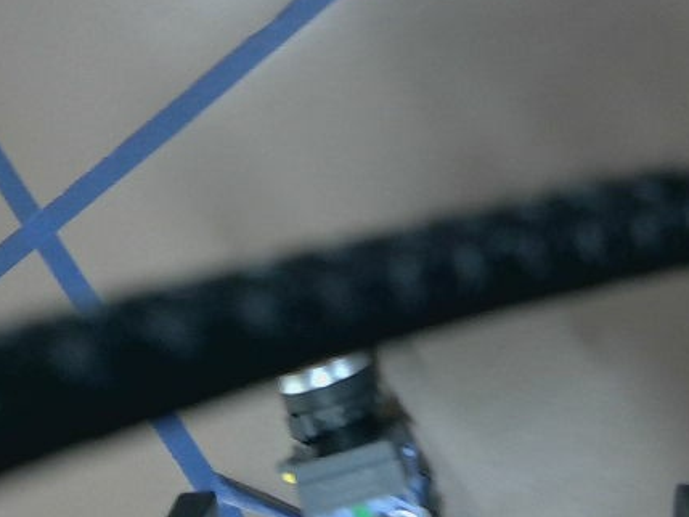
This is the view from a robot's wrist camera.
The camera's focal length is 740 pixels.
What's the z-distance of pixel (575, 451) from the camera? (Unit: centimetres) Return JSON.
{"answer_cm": 23.1}

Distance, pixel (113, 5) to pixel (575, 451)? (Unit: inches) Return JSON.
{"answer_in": 8.6}

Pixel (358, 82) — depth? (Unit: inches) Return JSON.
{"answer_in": 9.7}

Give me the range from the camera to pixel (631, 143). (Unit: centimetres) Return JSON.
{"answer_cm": 22.5}

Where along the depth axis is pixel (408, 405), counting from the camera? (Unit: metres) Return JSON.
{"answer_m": 0.243}

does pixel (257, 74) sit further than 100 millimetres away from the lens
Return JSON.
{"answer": true}

